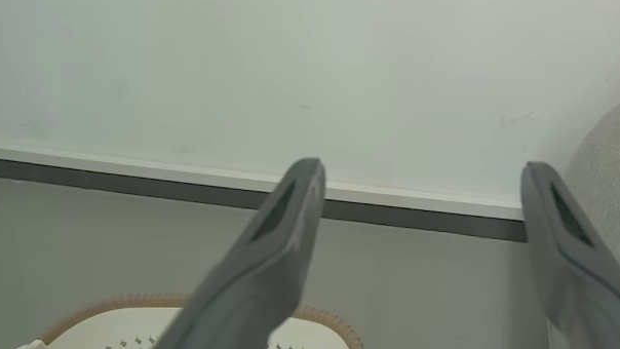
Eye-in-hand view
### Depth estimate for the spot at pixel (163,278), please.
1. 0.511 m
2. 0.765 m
2

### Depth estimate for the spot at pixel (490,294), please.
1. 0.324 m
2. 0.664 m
2

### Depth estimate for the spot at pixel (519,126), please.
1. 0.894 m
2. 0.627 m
2

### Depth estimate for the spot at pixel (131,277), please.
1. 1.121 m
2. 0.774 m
2

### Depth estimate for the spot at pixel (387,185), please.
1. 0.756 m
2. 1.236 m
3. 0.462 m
1

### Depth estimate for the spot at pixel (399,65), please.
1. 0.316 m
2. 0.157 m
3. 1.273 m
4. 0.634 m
4

